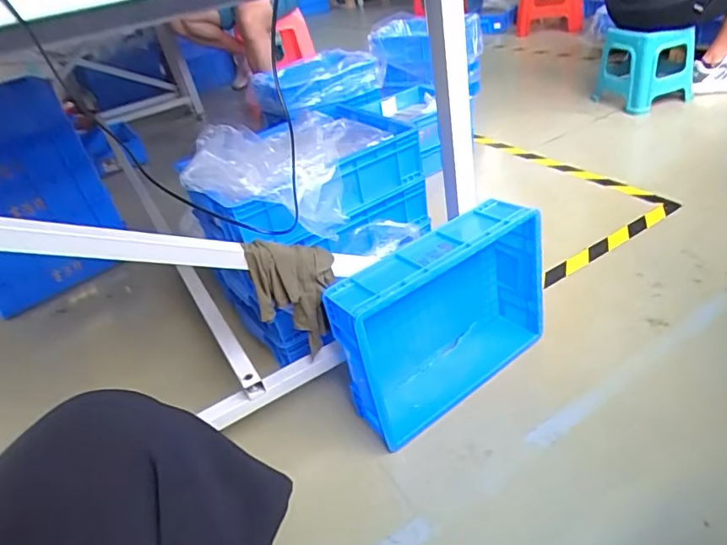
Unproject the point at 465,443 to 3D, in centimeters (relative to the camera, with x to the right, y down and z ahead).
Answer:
(17.5, 29.1, 86.9)

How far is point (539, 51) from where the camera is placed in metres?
2.500

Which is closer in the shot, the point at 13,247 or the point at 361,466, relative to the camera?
the point at 13,247

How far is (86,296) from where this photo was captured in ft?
5.246

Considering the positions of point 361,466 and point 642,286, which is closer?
point 361,466

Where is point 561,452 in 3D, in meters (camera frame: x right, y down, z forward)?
(0.324, 0.295, 0.824)

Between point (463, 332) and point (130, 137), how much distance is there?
1.966 meters

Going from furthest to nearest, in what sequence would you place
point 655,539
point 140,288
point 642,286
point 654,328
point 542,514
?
point 140,288 → point 642,286 → point 654,328 → point 542,514 → point 655,539

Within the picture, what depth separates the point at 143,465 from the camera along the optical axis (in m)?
0.391

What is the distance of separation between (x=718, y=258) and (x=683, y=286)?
4.93 inches

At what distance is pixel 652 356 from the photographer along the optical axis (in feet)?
3.125

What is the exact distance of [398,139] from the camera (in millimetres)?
926

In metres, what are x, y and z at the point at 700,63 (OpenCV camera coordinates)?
(1.196, -0.742, 1.760)

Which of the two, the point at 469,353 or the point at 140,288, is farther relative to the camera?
the point at 140,288

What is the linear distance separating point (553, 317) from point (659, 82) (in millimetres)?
1176

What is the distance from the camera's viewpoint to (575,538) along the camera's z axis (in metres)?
0.723

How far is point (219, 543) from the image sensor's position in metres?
0.439

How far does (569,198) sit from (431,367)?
696mm

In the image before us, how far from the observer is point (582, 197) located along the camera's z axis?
4.530 feet

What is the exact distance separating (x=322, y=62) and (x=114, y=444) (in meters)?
1.580

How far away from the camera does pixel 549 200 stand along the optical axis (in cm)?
137.4

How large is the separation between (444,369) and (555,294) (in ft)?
1.065

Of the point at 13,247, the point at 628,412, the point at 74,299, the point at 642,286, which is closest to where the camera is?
the point at 13,247
